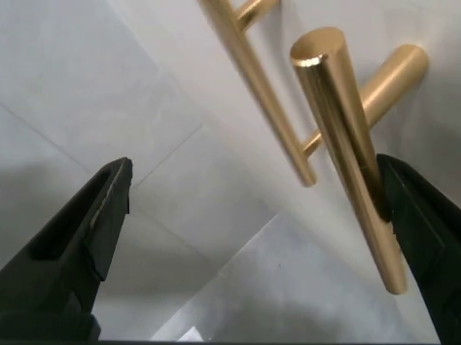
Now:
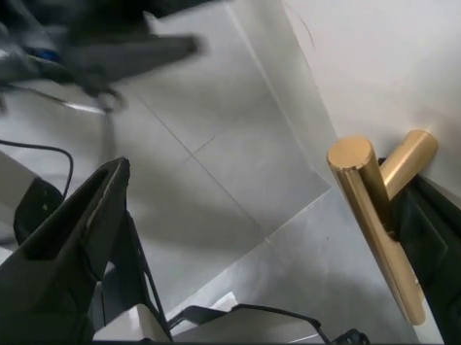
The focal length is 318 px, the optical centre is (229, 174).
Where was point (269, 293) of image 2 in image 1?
[226, 331]
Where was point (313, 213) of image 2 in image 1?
[264, 239]
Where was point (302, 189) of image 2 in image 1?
[249, 217]
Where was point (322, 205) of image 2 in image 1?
[272, 230]
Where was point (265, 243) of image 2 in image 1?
[219, 276]
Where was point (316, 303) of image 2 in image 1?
[273, 337]
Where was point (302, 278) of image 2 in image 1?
[258, 311]
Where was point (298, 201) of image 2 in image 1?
[246, 230]
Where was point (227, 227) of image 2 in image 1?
[174, 266]
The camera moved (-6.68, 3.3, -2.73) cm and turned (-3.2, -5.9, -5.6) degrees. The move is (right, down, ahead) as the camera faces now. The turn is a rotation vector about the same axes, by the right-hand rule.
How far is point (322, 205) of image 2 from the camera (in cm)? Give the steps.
Match in image 1: (272, 230)
Lens distortion: small
Corrected for the turn = (272, 230) rotated by (3.2, 5.9, 5.6) degrees = (300, 218)
Parallax in x = 300 − 322 = -22 px
Pixels from centre = 300 − 229 = 71 px
Depth = (focal length × move right − pixels from centre × move ahead) / parallax = (318 × (-6.68) − 71 × (-2.73)) / (-22) = (-2124.24 − (-193.83)) / (-22) = -1930.41 / (-22) = 87.7 cm
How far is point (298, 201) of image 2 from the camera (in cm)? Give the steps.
Match in image 1: (246, 230)
Lens distortion: small
Corrected for the turn = (246, 230) rotated by (3.2, 5.9, 5.6) degrees = (274, 215)
Parallax in x = 274 − 298 = -24 px
Pixels from centre = 274 − 229 = 45 px
Depth = (focal length × move right − pixels from centre × move ahead) / parallax = (318 × (-6.68) − 45 × (-2.73)) / (-24) = (-2124.24 − (-122.85)) / (-24) = -2001.39 / (-24) = 83.4 cm
